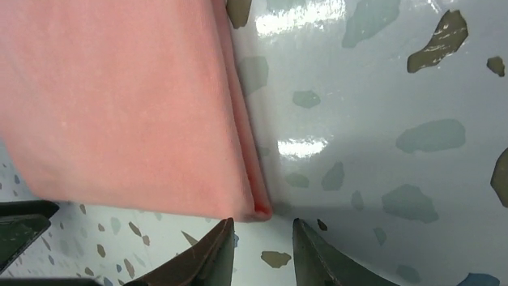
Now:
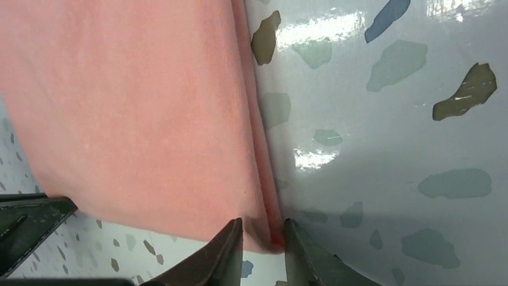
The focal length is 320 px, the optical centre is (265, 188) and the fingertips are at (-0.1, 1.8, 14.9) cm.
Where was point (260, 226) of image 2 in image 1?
[244, 194]
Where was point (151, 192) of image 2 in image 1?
[132, 169]
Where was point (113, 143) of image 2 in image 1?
[91, 121]
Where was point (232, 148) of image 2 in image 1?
[211, 116]
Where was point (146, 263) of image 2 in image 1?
[132, 246]
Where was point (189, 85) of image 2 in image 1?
[165, 51]
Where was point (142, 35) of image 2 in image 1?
[114, 2]
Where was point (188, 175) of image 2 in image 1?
[169, 147]
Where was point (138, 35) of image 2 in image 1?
[110, 2]
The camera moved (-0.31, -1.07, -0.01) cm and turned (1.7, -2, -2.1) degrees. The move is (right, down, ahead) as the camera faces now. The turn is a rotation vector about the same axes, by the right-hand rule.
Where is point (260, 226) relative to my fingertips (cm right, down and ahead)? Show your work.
Same point in image 1: (244, 194)
Lens distortion: small
Without the rotation = (244, 194) rotated by (-1.7, 2, 2.1) degrees = (255, 203)
Disparity in y = 203 - 226 = -23 px
Pixels from centre = 203 - 188 = 15 px
Depth = (focal length * move down - pixels from centre * move ahead) / disparity = (320 * (-1.07) - 15 * (-0.01)) / (-23) = (-342.4 - (-0.15)) / (-23) = -342.25 / (-23) = 14.9 cm
Right of the camera = (x - centre x) * depth / focal length = (260 - 265) * 14.9 / 320 = -0.2 cm
Down from the camera = (y - centre y) * depth / focal length = (226 - 188) * 14.9 / 320 = 1.8 cm
From the fingertips = (right, down, depth) - fingertips = (-0.2, 1.8, 14.9) - (-0.1, 1.8, 14.9) = (-0.1, 0.0, 0.0) cm
Between the fingers? yes
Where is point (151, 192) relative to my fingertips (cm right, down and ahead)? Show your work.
Same point in image 1: (132, 169)
Lens distortion: small
Without the rotation = (132, 169) rotated by (-1.7, 2, 2.1) degrees = (146, 174)
Disparity in y = 174 - 192 = -18 px
Pixels from centre = 174 - 188 = -14 px
Depth = (focal length * move down - pixels from centre * move ahead) / disparity = (320 * (-1.07) - (-14) * (-0.01)) / (-18) = (-342.4 - 0.14) / (-18) = -342.54 / (-18) = 19.0 cm
Right of the camera = (x - centre x) * depth / focal length = (151 - 265) * 19.0 / 320 = -6.8 cm
Down from the camera = (y - centre y) * depth / focal length = (192 - 188) * 19.0 / 320 = 0.2 cm
From the fingertips = (right, down, depth) - fingertips = (-6.8, 0.2, 19.0) - (-0.1, 1.8, 14.9) = (-6.7, -1.6, 4.1) cm
Between the fingers? no
